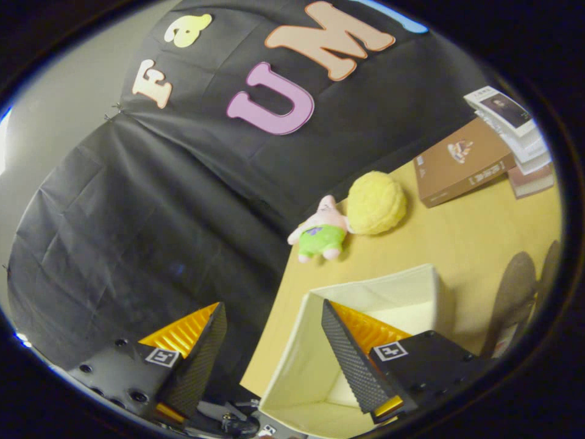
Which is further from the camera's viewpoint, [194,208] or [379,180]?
[194,208]

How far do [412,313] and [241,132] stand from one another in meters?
0.866

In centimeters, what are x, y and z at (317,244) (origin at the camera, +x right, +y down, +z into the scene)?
(6.6, 7.4, 52.4)

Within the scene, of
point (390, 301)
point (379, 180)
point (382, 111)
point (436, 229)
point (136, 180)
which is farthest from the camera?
point (136, 180)

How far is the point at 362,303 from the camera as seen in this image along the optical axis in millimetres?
278

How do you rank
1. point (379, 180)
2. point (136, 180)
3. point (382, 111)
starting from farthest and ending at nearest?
1. point (136, 180)
2. point (382, 111)
3. point (379, 180)

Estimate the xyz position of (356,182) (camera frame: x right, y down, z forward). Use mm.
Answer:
(177, -118, 521)

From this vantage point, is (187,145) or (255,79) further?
(187,145)

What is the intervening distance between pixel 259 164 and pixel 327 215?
454 millimetres

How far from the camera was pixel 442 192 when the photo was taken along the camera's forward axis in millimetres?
337

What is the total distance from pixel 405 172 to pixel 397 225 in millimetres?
253

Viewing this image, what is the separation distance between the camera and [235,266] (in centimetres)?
81.5

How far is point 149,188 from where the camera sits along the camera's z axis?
2.381ft

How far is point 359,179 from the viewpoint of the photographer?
0.516m

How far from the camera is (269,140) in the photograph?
0.747m

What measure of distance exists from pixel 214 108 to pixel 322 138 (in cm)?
46.1

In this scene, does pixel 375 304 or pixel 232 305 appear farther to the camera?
pixel 232 305

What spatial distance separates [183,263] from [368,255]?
0.691 metres

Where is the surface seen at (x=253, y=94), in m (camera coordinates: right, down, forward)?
(-0.130, -0.537, 0.600)

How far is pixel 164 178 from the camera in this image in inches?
30.59

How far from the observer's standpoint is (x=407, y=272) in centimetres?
17.9

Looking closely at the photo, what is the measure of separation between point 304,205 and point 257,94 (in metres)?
0.595

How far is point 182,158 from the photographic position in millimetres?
800
